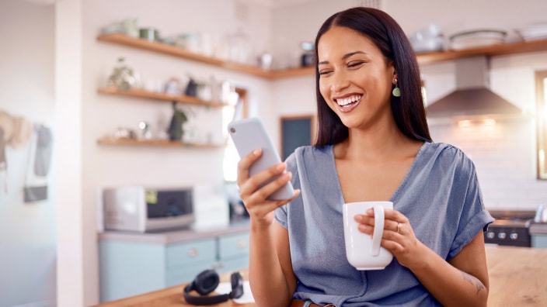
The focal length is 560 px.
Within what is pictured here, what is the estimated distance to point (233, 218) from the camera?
5086mm

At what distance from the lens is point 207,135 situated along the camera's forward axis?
508 centimetres

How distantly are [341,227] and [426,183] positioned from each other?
0.69 feet

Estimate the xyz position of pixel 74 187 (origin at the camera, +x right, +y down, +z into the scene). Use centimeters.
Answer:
(-145, 25, 405)

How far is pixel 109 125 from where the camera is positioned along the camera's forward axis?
4.26 m

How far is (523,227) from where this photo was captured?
13.2 ft

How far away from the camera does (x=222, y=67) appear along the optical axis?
5340 mm

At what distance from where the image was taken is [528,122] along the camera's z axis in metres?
4.77

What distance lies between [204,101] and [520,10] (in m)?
2.87

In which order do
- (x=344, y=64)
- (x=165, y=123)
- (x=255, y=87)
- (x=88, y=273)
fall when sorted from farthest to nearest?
(x=255, y=87), (x=165, y=123), (x=88, y=273), (x=344, y=64)

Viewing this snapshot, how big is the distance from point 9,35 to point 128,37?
1102mm

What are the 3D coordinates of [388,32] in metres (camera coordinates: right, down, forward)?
(0.26, -0.27, 1.25)

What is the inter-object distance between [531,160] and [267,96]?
273cm

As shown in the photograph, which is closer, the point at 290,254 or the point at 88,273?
the point at 290,254

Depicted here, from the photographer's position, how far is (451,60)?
16.5 ft

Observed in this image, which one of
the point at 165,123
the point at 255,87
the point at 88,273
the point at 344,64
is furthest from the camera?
the point at 255,87

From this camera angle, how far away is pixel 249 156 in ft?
3.36

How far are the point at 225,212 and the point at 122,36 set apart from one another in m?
1.61

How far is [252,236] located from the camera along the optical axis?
3.76 ft

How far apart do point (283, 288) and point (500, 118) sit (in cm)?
395

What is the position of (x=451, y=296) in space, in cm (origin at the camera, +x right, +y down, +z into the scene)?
(37, 29, 114)

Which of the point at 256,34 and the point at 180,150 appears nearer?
the point at 180,150
